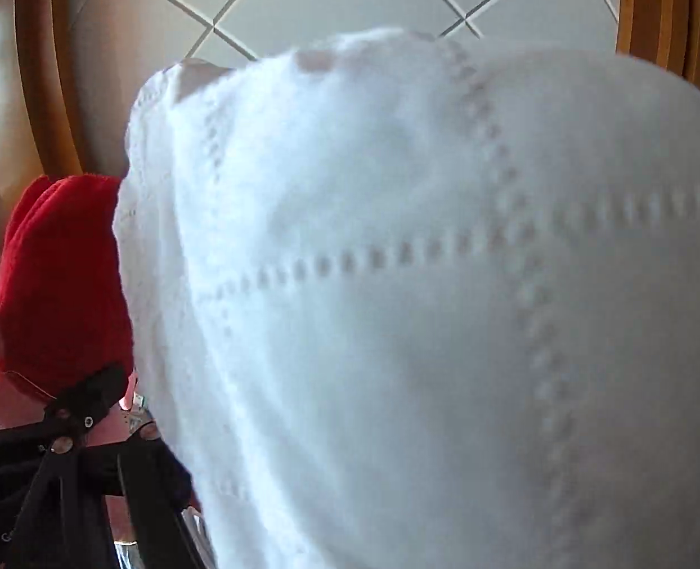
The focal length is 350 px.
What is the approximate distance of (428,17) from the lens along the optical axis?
60.4 centimetres

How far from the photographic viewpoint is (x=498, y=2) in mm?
558

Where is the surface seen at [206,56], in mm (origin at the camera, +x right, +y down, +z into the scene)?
(-355, -544, 651)

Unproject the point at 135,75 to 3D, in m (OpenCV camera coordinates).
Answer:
(-0.570, -0.535, 0.651)

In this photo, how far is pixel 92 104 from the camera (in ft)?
2.221

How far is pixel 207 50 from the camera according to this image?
64.1 centimetres

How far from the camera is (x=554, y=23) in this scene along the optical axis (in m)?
0.569

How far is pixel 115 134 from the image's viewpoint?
750 millimetres

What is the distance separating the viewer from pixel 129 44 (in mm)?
590

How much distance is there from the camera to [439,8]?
1.924 ft

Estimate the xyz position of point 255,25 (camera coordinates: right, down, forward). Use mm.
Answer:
(-226, -592, 611)

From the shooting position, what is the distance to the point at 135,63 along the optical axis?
0.630 meters
